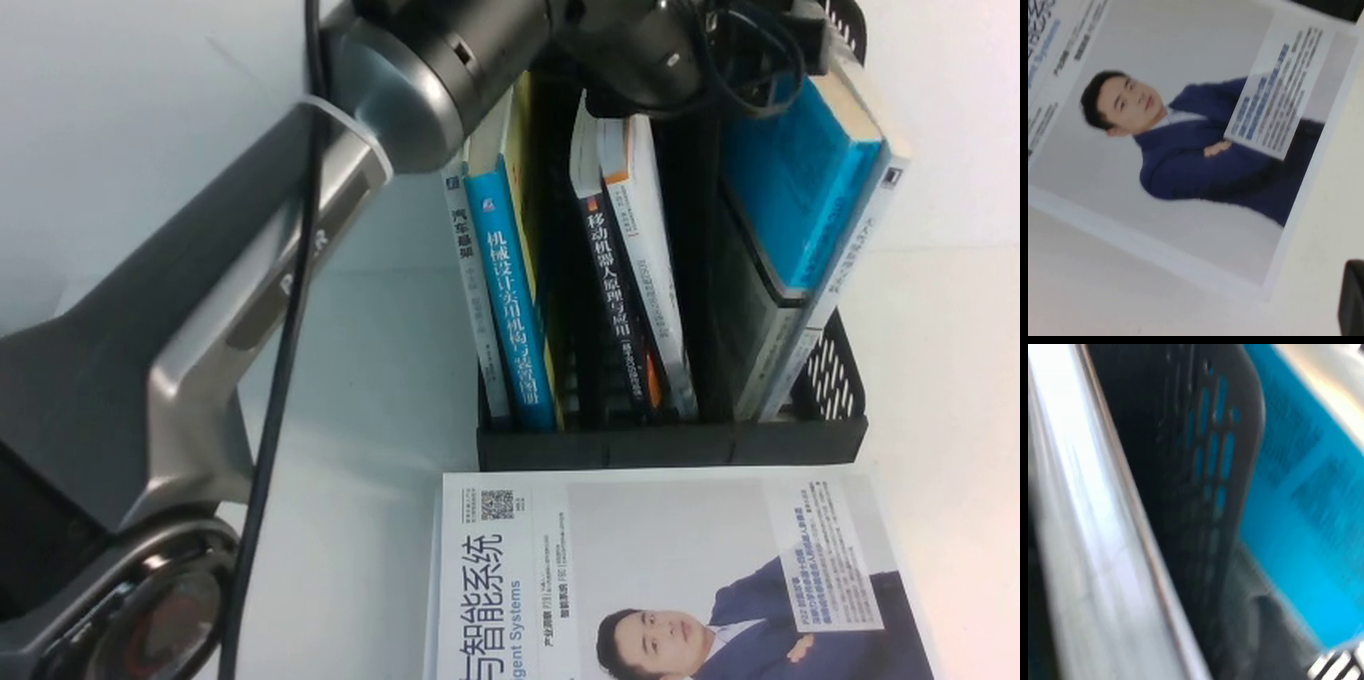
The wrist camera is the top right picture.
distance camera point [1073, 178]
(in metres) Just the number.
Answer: 0.342
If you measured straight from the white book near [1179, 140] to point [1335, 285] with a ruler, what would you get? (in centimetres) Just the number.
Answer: 17.8
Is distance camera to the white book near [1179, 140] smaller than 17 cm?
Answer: No
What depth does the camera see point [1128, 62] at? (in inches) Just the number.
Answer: 14.2
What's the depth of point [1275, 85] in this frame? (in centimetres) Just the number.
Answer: 34.6
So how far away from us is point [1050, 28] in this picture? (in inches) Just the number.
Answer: 14.6
